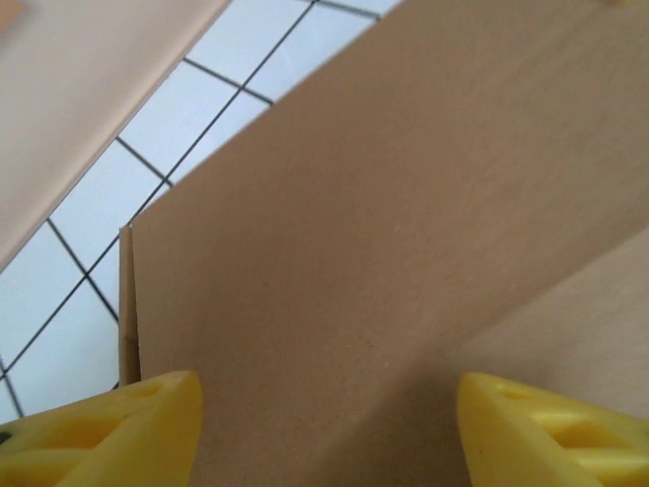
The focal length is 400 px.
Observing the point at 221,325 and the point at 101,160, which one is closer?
the point at 221,325

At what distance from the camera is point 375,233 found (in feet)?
0.468

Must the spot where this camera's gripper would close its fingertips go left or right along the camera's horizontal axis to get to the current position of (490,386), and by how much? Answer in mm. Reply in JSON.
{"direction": "right", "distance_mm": 33}

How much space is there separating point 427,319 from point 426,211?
0.123 feet

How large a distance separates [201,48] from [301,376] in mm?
358

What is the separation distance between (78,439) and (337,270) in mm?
91

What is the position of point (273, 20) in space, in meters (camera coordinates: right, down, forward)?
(-0.044, -0.200, 0.354)

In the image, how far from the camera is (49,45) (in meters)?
0.343

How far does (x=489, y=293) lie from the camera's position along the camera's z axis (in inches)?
4.52

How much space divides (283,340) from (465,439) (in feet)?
0.231

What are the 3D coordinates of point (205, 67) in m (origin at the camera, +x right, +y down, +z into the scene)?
(-0.108, -0.164, 0.367)

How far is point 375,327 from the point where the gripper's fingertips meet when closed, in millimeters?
38

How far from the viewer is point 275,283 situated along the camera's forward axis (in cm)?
15.6

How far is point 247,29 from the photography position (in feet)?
1.192

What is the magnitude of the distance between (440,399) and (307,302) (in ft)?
0.182

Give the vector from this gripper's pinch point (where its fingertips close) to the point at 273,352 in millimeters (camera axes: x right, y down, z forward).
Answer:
(-19, 4, 48)

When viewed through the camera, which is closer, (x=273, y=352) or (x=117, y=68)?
(x=273, y=352)

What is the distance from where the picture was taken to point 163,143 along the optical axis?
1.143ft

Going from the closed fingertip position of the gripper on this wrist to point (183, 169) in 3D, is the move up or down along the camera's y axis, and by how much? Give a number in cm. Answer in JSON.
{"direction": "up", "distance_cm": 9.6}

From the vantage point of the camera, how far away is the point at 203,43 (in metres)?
0.384

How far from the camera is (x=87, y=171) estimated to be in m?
0.378

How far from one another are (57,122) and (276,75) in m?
0.219

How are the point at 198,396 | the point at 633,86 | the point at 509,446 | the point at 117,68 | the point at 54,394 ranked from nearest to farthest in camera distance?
the point at 509,446
the point at 198,396
the point at 633,86
the point at 54,394
the point at 117,68

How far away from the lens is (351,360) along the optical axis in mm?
126

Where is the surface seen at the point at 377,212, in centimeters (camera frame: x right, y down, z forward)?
(2.0, -1.2, 14.7)

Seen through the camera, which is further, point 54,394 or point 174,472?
point 54,394

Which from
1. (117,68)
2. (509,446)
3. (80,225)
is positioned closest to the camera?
(509,446)
